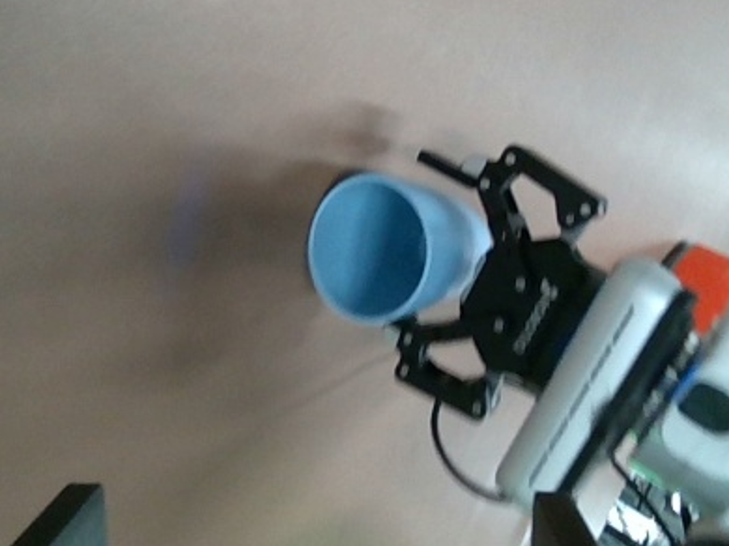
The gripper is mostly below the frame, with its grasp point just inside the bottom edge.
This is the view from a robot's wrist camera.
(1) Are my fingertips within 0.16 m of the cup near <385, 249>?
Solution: No.
